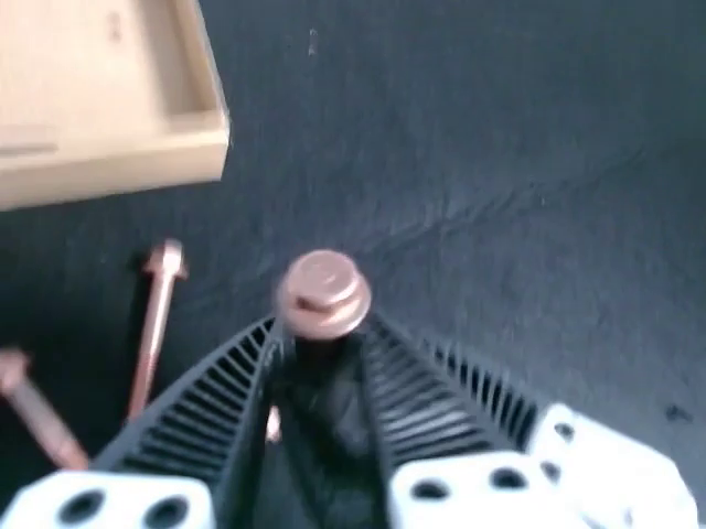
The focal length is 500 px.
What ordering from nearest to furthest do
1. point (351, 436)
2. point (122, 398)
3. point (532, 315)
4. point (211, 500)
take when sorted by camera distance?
point (211, 500), point (351, 436), point (122, 398), point (532, 315)

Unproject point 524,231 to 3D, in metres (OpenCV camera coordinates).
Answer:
(0.105, -0.014, 0.288)

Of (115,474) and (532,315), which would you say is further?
(532,315)

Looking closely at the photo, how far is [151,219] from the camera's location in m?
0.230

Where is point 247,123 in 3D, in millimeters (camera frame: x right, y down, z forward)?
(-47, -67, 252)

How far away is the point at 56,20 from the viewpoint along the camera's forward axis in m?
0.230

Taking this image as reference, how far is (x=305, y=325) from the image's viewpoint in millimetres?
105

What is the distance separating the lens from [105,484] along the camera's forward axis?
7.2cm

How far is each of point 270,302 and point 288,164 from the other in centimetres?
7.1

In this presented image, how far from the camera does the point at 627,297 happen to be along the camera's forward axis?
0.301m

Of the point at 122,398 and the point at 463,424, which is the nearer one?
the point at 463,424

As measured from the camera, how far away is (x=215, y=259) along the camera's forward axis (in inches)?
9.24

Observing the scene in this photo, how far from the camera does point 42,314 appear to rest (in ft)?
0.690

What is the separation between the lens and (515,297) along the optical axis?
276 millimetres

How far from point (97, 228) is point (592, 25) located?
339 mm

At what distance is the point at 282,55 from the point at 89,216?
0.416 feet

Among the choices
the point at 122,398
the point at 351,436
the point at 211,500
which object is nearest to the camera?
the point at 211,500

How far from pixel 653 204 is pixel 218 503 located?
34.1 cm

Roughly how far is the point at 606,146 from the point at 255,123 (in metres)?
0.225

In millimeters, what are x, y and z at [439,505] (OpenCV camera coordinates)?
(14, 34, 70)

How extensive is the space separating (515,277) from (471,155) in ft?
0.241

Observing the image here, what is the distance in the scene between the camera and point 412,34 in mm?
294

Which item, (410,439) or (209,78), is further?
(209,78)
